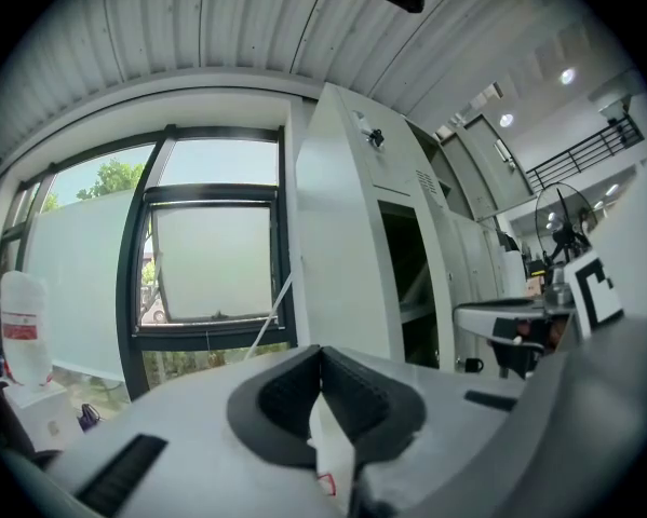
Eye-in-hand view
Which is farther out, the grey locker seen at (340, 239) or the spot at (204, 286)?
The spot at (204, 286), by depth.
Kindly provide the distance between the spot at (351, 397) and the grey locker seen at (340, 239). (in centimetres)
Roughly 29.6 centimetres in a straight line.
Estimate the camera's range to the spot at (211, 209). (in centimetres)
87.5 centimetres or so.
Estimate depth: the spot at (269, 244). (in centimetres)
Estimated at 98.3 centimetres.
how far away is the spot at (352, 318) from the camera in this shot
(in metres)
Maybe 0.302 metres.
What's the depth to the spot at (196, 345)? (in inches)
The depth is 24.0 inches.
